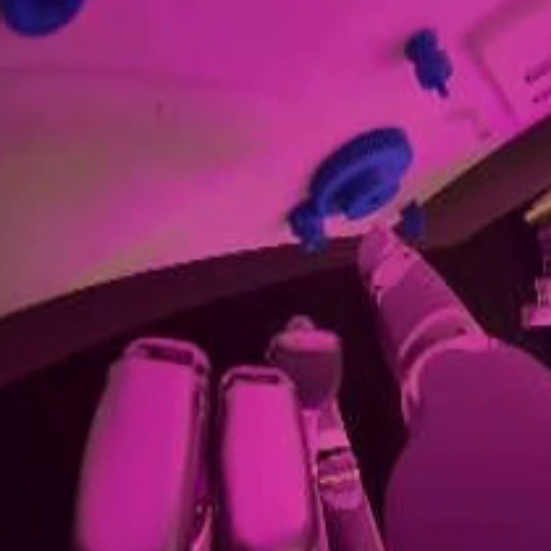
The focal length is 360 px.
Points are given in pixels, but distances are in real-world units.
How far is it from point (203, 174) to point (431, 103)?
4.45 inches

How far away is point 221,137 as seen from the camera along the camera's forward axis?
0.133 m

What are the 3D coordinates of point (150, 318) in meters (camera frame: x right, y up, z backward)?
(-0.091, -0.021, -0.259)

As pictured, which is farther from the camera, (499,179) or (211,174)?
(499,179)

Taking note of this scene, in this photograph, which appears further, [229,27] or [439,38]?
[439,38]

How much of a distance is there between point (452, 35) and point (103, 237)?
0.496 feet

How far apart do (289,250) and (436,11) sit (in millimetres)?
188

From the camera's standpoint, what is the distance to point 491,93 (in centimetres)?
17.3

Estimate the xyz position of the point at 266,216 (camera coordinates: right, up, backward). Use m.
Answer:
(-0.006, 0.027, -0.206)

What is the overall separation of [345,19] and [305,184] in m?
0.096

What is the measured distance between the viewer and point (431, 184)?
28.4 cm

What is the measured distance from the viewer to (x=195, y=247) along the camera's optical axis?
0.197m

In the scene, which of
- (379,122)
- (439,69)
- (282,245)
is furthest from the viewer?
(282,245)

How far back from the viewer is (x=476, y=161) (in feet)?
0.884

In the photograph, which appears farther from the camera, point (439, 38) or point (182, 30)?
point (439, 38)

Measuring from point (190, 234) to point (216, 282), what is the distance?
8.6 cm

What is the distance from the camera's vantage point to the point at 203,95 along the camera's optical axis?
0.364ft

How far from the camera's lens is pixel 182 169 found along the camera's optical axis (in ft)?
0.451

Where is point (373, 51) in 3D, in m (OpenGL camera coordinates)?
(0.031, 0.067, -0.121)

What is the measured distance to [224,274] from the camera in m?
0.260

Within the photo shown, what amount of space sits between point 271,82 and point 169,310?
0.178m

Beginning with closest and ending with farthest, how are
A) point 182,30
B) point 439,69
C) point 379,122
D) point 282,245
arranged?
1. point 182,30
2. point 439,69
3. point 379,122
4. point 282,245

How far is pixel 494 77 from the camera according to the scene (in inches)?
5.73
